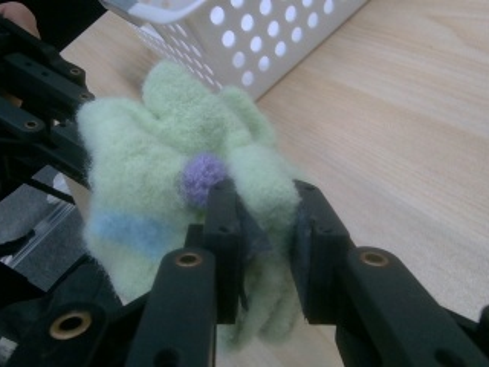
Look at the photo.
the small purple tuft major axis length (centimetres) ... 1.4
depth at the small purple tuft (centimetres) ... 9.1
